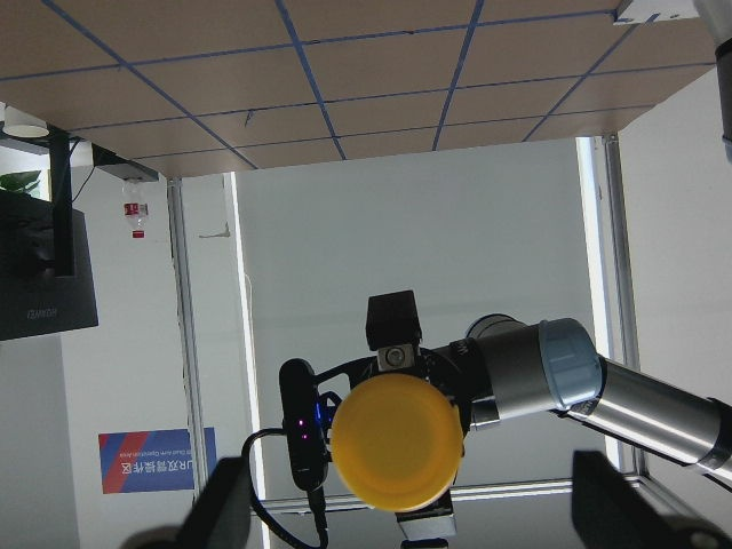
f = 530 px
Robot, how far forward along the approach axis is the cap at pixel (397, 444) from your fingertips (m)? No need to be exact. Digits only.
0.05
